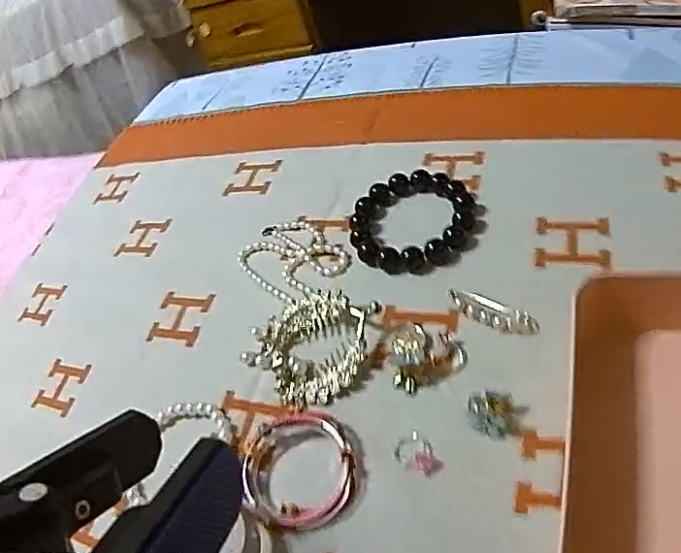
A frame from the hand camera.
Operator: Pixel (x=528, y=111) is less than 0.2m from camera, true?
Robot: No
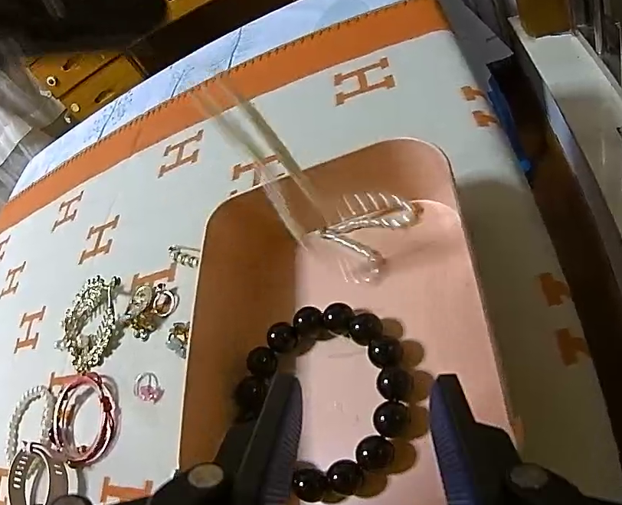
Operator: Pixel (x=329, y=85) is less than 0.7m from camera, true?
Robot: Yes
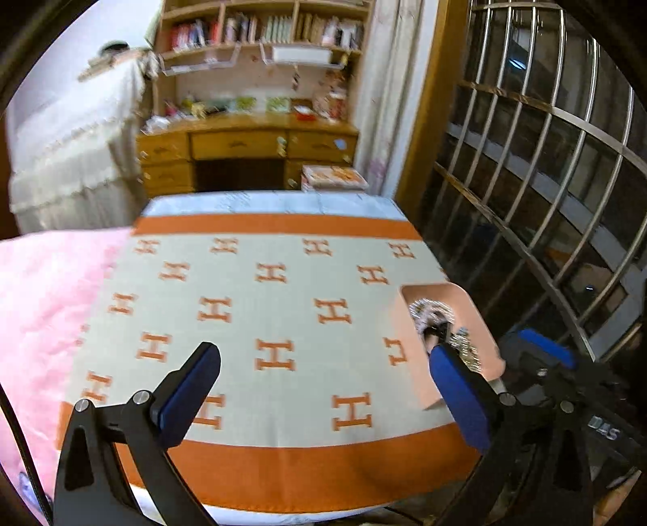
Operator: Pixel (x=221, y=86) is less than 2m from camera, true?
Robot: Yes
